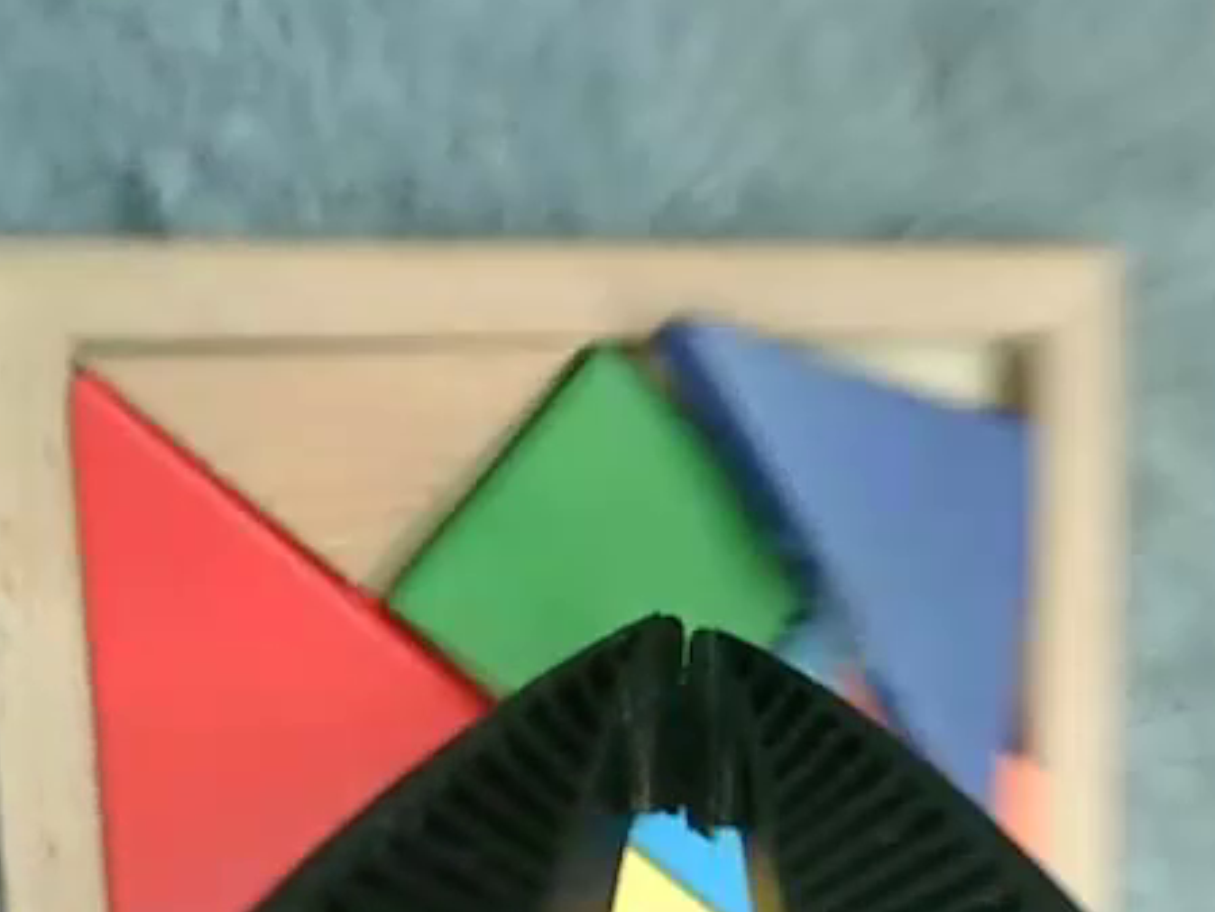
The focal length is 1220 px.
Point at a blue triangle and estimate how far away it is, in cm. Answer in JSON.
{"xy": [888, 485], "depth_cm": 14.5}
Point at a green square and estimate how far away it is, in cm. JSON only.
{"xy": [607, 520], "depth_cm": 13.8}
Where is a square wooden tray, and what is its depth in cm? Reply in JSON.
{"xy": [263, 350], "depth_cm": 13.2}
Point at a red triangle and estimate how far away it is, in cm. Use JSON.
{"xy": [269, 702], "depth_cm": 12.9}
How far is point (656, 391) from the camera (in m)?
0.139
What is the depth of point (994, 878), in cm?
9.0
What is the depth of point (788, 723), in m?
0.110
